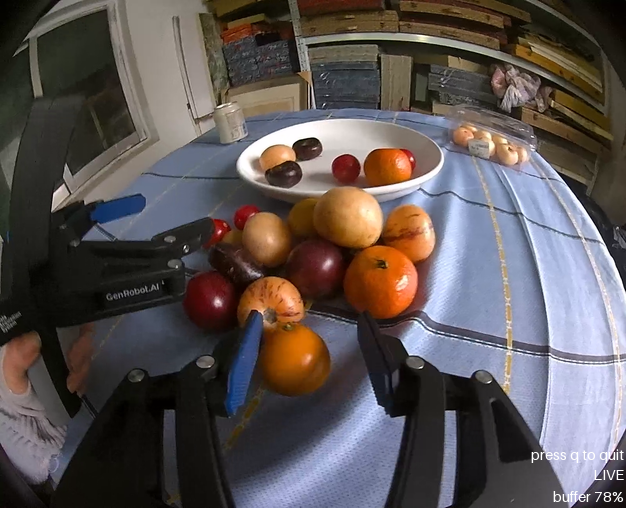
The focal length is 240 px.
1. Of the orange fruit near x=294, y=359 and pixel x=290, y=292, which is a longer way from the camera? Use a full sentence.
Measured from the camera, the farther of the orange fruit near x=294, y=359 and pixel x=290, y=292 is pixel x=290, y=292.
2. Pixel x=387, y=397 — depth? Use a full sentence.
Along the camera's viewing axis, pixel x=387, y=397 is 6.1 cm out.
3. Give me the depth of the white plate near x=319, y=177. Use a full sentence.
The white plate near x=319, y=177 sits 27.0 cm from the camera.
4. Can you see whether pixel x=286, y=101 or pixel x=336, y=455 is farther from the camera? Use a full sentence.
Of pixel x=286, y=101 and pixel x=336, y=455, the more remote from the camera is pixel x=286, y=101.
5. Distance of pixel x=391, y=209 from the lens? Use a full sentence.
As far as I can tell, pixel x=391, y=209 is 22.1 cm from the camera.
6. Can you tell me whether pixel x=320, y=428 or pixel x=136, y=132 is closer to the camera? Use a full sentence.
Weighing pixel x=320, y=428 against pixel x=136, y=132 for camera distance, the nearer is pixel x=320, y=428.
